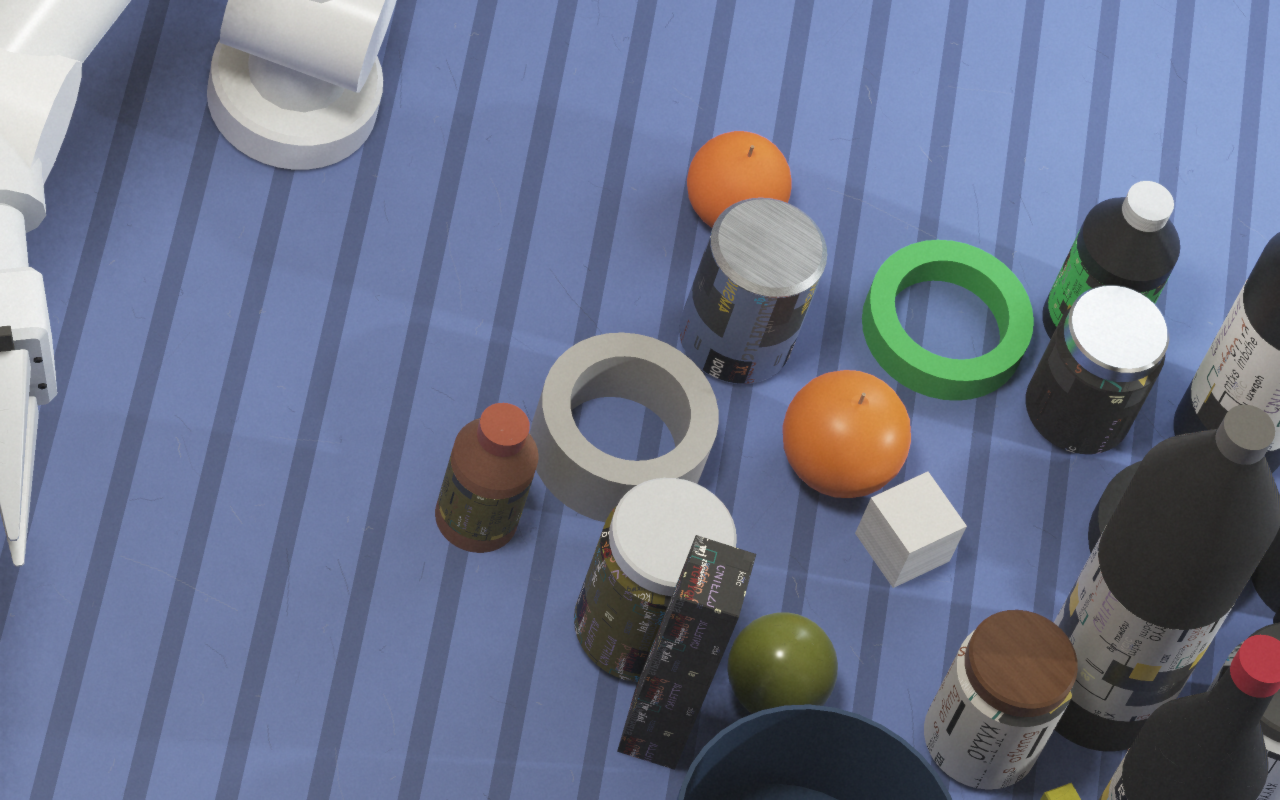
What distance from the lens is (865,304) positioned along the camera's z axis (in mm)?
2839

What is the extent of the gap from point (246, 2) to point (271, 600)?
0.375 metres

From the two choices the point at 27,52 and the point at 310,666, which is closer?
the point at 27,52

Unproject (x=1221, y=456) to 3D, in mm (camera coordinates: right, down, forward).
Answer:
(328, 32, 2478)

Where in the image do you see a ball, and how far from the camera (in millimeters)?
(782, 663), 2621 millimeters

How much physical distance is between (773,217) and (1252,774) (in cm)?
49.3

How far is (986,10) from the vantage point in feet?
9.840

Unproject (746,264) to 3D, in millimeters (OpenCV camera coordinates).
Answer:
(66, -84, 2713)

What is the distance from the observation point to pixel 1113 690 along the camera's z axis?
8.672 ft

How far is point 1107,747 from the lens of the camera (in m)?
2.701

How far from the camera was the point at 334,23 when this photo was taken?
8.928 feet

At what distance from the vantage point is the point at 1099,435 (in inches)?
109.98

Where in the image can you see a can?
(752, 290)

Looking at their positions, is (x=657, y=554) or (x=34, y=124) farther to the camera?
(x=657, y=554)

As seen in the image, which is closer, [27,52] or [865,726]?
[27,52]

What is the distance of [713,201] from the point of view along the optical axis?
110.91 inches

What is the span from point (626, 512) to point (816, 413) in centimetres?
18.3

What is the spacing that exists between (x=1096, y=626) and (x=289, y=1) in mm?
629

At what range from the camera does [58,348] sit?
271.7 cm
